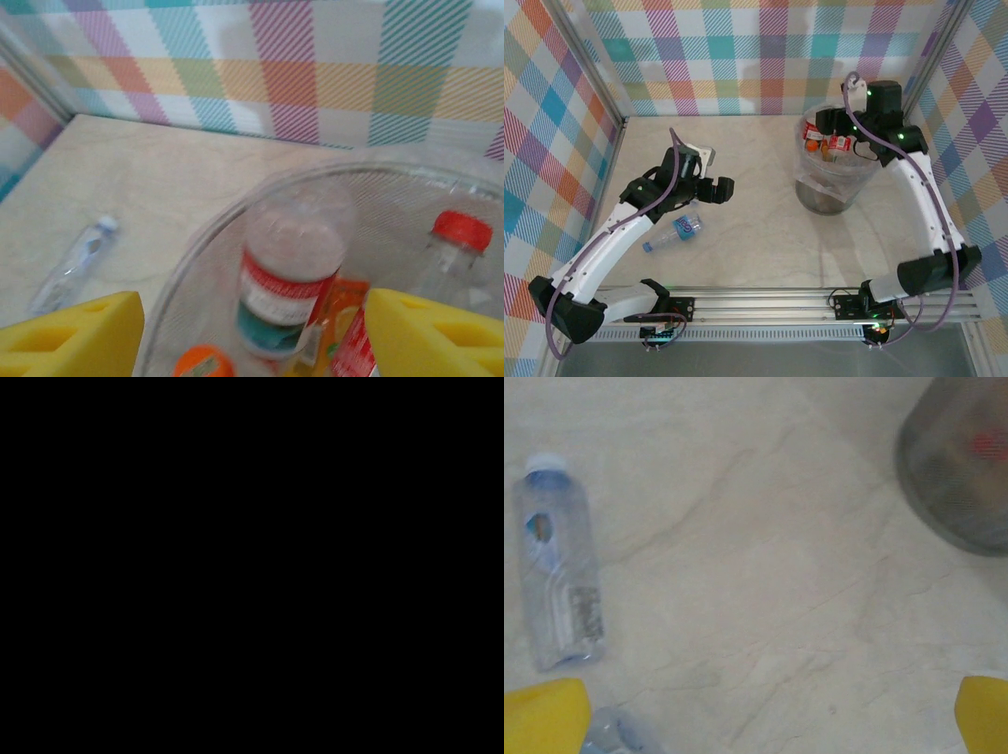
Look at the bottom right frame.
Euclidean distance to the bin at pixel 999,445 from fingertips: 31.4 centimeters
